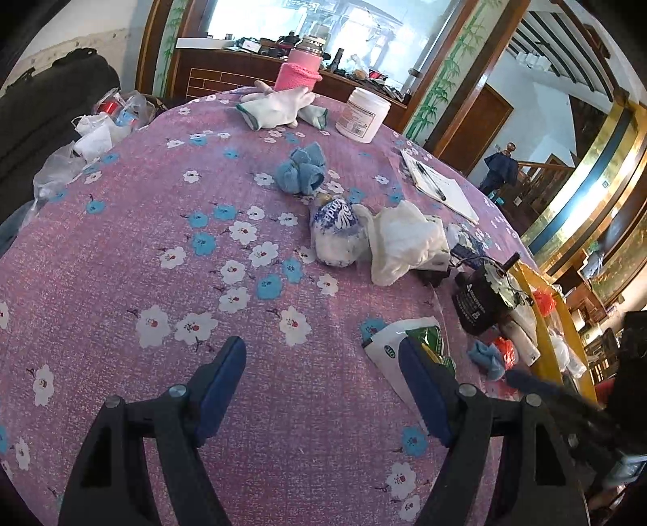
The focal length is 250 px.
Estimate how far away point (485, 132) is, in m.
3.530
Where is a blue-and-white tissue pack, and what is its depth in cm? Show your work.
Position in the image: (336, 235)
Opposite edges: (310, 233), (364, 229)
Size in pixels = √((364 - 310)² + (233 - 229)²) = 54 px
Real size ≈ 4.7 cm
Distance = focal length × real size / size in pixels = 250 × 4.7 / 54 = 21.8 cm
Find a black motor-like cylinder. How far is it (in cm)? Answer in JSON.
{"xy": [481, 300], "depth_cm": 19.9}
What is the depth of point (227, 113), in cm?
32.3
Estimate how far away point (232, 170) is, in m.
0.239
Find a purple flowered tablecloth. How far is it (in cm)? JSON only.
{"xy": [142, 263], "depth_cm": 13.8}
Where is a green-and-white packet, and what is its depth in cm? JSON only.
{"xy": [390, 338], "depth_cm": 16.2}
